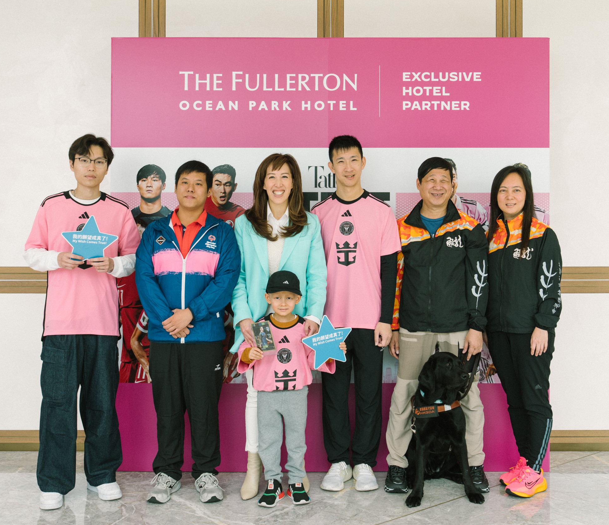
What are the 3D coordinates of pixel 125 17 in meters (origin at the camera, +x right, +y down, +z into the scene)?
(-1.23, -1.69, 3.33)

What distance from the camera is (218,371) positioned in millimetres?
2559

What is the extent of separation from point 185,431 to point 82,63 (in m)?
2.58

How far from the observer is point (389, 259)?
265 cm

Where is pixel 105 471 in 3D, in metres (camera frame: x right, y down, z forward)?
(-1.05, 1.10, 2.56)

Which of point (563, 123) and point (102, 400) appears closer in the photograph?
point (102, 400)

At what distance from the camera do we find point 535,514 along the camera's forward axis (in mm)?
2348

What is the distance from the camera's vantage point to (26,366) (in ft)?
11.0

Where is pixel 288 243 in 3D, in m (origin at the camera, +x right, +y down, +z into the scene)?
(-0.08, -0.10, 2.56)

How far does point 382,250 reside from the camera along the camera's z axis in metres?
2.65

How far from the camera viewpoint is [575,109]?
3310 mm

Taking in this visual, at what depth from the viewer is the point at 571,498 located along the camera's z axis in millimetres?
2533

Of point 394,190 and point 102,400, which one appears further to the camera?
point 394,190

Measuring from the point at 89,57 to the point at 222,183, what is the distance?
4.63ft

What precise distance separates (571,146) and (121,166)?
9.80ft

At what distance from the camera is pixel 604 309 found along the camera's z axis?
331 centimetres

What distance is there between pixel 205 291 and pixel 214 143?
104 centimetres

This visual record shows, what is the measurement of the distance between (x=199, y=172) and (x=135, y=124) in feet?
2.24

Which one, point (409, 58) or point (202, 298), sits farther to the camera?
point (409, 58)

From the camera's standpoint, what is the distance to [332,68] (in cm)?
297

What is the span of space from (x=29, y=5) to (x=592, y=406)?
4.77m
